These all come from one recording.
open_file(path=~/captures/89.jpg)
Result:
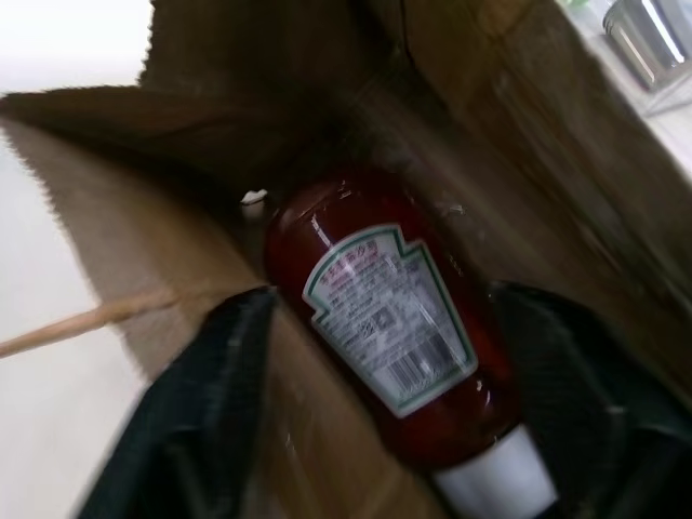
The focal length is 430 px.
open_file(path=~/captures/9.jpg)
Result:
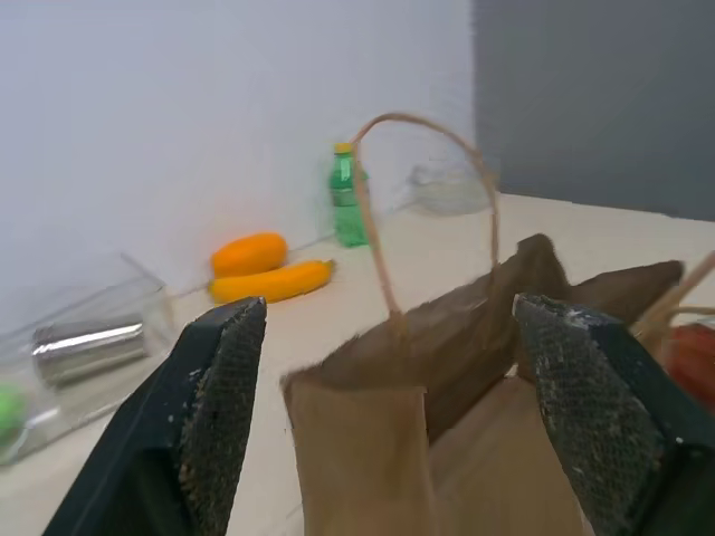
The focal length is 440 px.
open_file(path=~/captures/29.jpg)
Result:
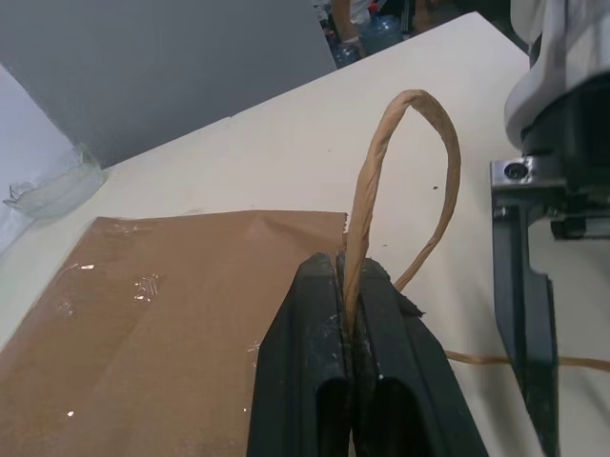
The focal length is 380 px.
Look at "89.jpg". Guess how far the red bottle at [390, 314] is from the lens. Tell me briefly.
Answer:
Estimated at 12.3 cm.
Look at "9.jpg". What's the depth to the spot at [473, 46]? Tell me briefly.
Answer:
Maybe 84.8 cm.
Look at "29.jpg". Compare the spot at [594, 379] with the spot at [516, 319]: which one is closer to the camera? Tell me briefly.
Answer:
Should be the spot at [516, 319].
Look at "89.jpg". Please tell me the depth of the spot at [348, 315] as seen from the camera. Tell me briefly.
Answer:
Somewhere near 12.5 cm.
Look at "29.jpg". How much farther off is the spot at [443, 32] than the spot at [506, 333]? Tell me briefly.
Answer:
Looks like 37.9 cm.
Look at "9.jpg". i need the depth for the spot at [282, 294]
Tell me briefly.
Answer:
The camera is 55.8 cm from the spot at [282, 294].
